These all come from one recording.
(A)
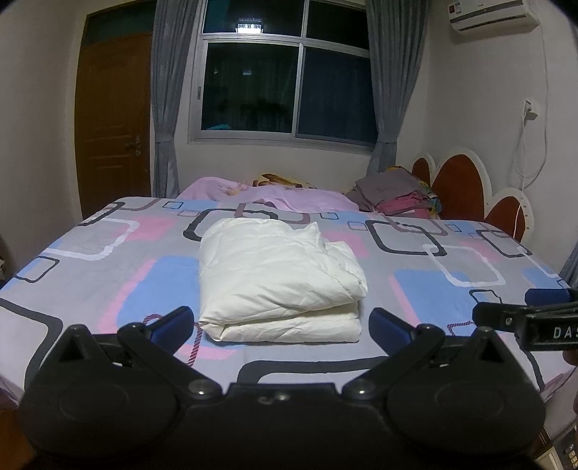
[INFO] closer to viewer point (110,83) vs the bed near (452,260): The bed near (452,260)
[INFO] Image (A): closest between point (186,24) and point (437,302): Point (437,302)
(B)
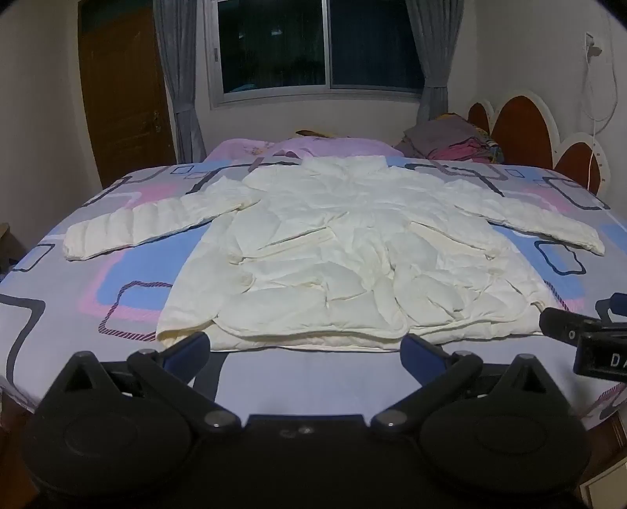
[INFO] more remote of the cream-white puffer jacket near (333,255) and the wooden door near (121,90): The wooden door
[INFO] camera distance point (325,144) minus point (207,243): 2.1 ft
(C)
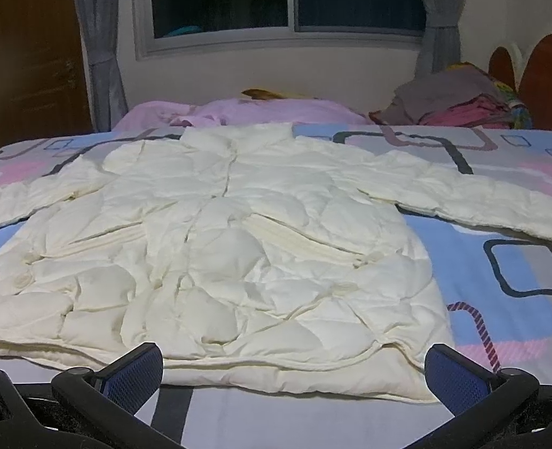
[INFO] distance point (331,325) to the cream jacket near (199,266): 0.4 ft
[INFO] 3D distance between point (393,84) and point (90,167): 6.2 ft
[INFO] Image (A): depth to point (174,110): 6.2 ft
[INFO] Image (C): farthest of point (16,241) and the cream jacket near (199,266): Point (16,241)
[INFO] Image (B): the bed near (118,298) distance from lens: 1.2 ft
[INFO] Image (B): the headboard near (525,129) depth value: 4.1 ft
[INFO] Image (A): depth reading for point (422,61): 6.0 ft
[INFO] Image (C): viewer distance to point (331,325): 1.0 ft
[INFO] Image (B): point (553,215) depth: 1.7 ft
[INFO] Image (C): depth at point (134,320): 1.0 ft
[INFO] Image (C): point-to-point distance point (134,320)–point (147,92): 7.2 ft
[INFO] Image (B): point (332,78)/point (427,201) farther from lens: Point (332,78)
